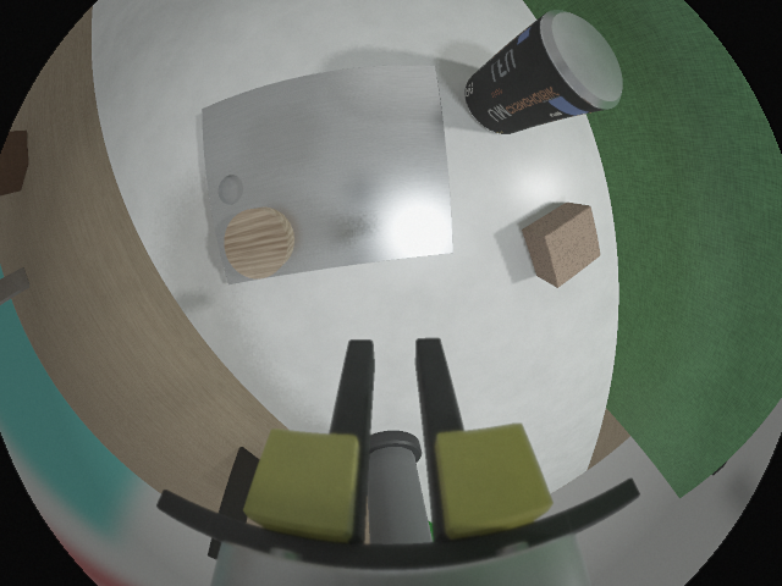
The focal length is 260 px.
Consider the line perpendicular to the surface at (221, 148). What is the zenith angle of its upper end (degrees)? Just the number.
0
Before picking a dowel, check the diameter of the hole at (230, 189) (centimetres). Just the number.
2.5
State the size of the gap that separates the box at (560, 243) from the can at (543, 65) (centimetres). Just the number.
8.7
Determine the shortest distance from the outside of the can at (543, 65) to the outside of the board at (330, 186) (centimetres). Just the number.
2.5
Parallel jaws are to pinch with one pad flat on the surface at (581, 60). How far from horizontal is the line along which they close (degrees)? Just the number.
90
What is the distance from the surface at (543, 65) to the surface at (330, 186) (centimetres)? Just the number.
16.7
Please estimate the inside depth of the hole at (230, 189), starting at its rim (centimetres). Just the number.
0.8
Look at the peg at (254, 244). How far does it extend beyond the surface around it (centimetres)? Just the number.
2.1
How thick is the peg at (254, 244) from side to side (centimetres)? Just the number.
5.5
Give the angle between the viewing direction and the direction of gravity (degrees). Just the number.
23
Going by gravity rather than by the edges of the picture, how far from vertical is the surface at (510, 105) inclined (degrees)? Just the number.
0
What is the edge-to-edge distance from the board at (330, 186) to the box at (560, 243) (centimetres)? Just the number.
7.7
